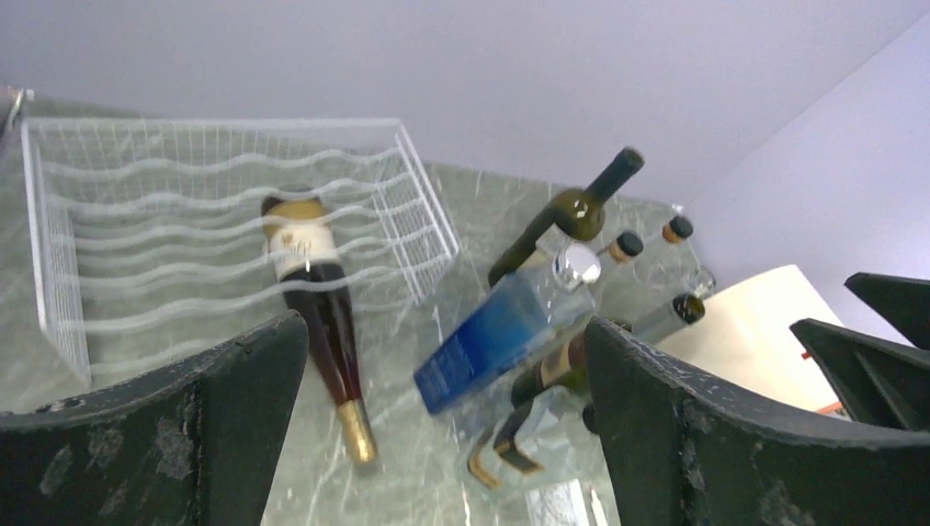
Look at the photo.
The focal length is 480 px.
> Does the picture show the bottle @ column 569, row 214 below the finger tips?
No.
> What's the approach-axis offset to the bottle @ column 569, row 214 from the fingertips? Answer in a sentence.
I'd say 33 cm.
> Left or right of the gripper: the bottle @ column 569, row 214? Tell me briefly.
Confirmed: right.
